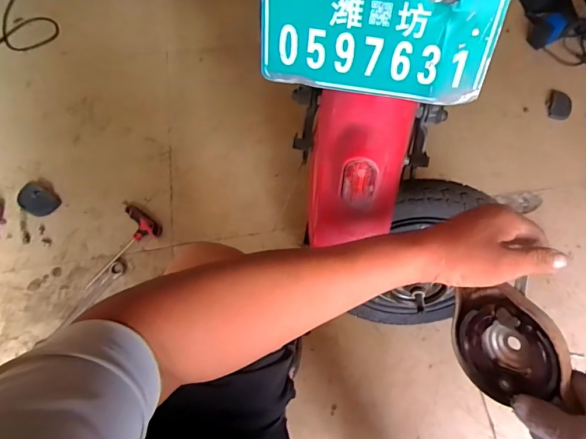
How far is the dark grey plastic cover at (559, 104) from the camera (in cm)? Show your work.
Opposite edges: (558, 90), (558, 120)
Real size ≈ 8.6 cm
Size in the image = 120 − 90 = 30 px
Focal length ≈ 410 px
Distance = focal length × real size ÷ size in the image = 410 × 8.6 ÷ 30 = 117.5 cm
